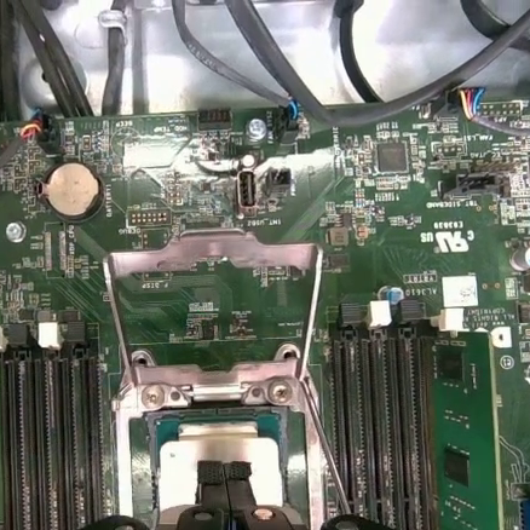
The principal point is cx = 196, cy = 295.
Report x, y, z in centimeters for the coin battery, relative to the camera, with axes x forward, y left, z up. (18.0, 4.8, 3.9)
